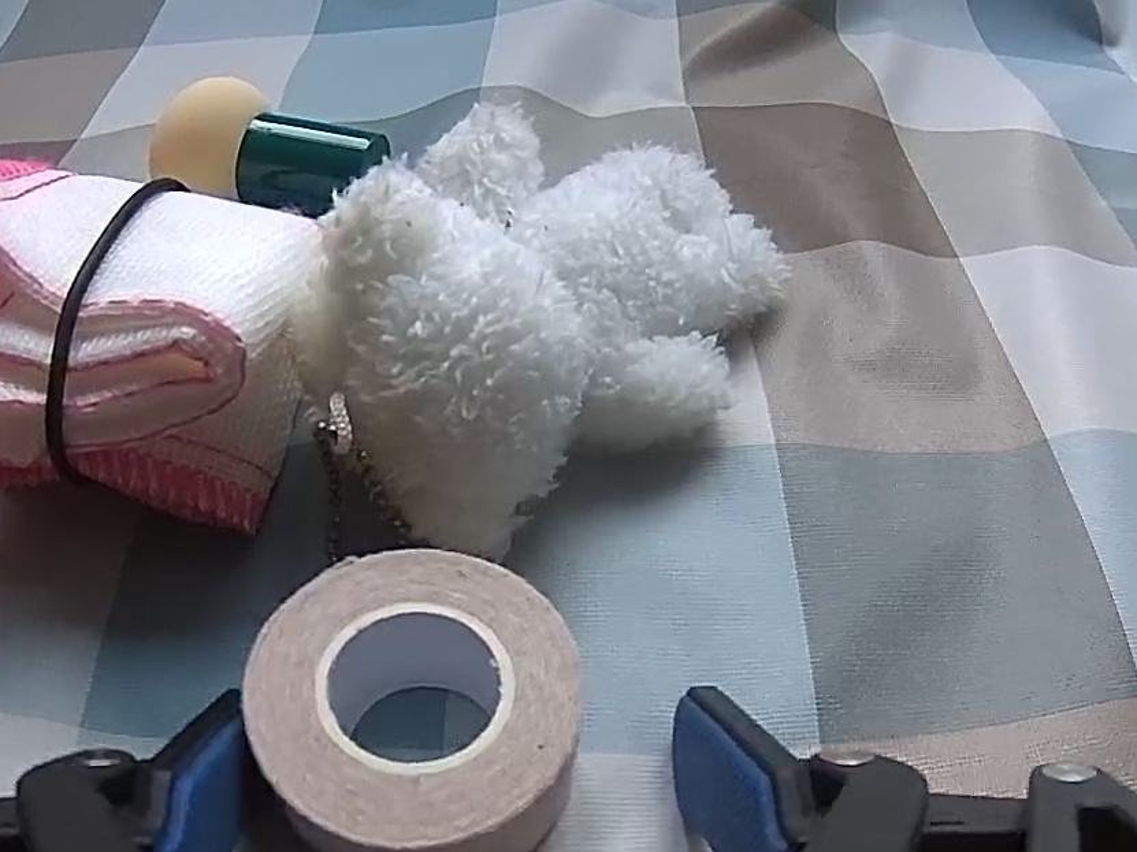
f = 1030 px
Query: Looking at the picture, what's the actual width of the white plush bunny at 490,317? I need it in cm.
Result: roughly 6.9 cm
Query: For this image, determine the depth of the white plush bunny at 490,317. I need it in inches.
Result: roughly 6.3 in
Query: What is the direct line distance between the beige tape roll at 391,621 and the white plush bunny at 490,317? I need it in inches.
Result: roughly 2.0 in
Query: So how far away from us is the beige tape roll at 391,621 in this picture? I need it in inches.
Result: roughly 5.7 in
